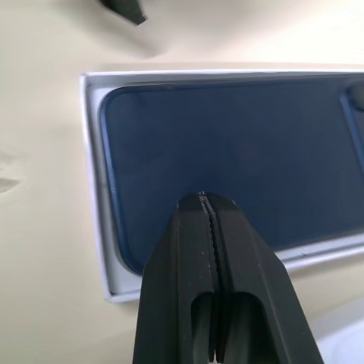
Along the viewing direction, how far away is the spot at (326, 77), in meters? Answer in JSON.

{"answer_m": 0.151}

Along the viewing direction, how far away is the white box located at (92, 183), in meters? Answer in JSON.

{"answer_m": 0.120}

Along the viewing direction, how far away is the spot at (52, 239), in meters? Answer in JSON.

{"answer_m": 0.120}

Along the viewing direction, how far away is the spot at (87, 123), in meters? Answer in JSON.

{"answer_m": 0.129}

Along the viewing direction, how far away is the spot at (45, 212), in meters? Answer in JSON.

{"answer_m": 0.122}

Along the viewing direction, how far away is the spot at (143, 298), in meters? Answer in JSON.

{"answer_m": 0.061}

